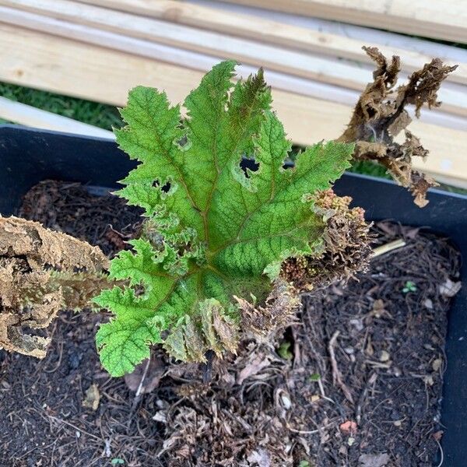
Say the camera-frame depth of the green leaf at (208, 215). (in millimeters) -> ~585 mm
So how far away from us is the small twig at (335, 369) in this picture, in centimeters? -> ~68.4 cm
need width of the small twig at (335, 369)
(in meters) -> ~0.004 m
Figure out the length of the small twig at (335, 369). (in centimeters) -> ~5.6 cm
